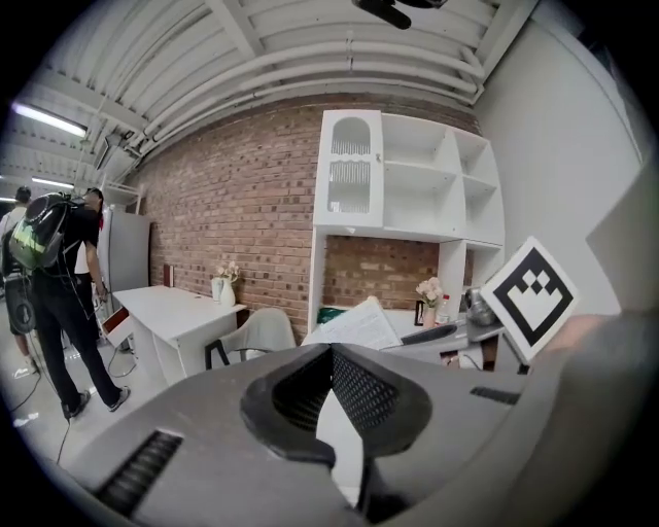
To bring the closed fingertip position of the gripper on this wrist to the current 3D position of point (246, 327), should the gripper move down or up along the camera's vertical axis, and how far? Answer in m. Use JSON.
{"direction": "down", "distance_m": 0.369}

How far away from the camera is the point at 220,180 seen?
1.119 metres

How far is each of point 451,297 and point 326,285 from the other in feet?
2.430

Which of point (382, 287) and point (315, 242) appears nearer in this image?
point (315, 242)

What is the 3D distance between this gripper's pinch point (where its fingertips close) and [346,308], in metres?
0.861

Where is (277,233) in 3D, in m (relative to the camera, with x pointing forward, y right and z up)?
(1.062, -0.378, 0.218)

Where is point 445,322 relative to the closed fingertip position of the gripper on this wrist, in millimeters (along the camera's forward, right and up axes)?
(540, 569, -244)

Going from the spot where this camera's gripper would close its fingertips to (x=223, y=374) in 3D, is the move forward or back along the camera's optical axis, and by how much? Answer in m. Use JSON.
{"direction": "back", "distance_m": 0.051}

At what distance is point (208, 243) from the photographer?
1.151m

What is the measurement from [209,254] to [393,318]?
1529 millimetres

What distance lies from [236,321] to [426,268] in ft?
4.550

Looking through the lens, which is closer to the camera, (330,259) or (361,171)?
(361,171)

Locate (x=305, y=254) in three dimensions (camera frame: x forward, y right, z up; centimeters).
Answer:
(104.2, -17.1, 6.1)

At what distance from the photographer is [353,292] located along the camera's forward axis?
3.312ft

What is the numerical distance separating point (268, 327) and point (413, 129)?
1526 mm

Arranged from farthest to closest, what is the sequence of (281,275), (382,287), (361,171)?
1. (281,275)
2. (382,287)
3. (361,171)

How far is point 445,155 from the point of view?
68.5cm

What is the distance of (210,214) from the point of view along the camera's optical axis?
114.1 cm

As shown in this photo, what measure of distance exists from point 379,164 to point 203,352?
53.37 inches

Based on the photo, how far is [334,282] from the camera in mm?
1023

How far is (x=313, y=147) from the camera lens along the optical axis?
1005 mm

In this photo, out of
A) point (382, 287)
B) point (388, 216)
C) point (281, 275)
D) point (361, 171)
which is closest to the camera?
point (361, 171)

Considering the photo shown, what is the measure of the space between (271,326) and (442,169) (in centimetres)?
133.8

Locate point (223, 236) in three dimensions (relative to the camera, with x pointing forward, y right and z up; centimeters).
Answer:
(112.5, -87.8, 22.7)

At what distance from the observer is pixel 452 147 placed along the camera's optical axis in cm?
60.7

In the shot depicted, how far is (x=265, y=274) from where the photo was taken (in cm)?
108.5

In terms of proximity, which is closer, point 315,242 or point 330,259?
point 315,242
